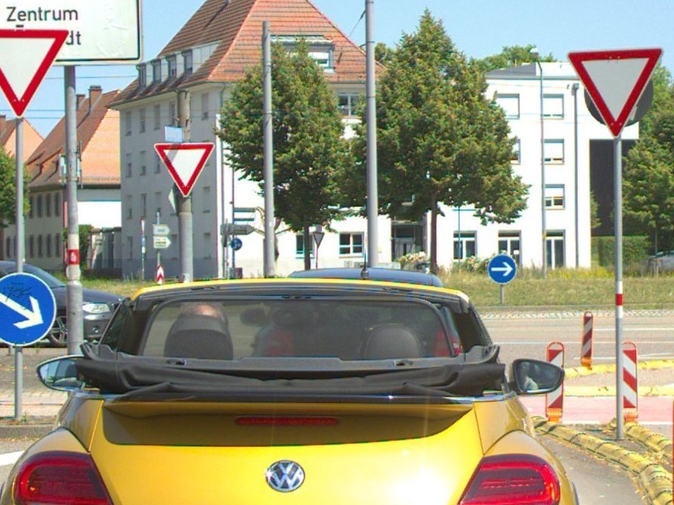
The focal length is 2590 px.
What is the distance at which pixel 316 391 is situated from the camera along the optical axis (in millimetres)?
7615

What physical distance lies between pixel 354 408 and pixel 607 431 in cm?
1488

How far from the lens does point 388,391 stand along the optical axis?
7675mm

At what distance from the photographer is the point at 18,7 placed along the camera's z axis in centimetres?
2546

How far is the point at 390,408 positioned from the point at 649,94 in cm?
1414

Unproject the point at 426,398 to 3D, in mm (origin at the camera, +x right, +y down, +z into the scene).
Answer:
(262, 428, 7586)

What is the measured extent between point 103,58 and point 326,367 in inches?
677

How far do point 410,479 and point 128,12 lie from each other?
18.6 m

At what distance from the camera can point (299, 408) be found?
7.58 m

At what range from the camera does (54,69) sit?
21321mm

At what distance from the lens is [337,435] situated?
7.48 meters

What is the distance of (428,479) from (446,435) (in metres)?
0.17

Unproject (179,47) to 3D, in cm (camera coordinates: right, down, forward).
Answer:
(-157, -203, 2575)

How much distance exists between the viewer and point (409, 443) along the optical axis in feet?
24.5

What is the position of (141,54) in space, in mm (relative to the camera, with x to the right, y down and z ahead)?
(-1929, -1944, 25642)

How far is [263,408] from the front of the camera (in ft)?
24.8

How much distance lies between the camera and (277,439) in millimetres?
7480
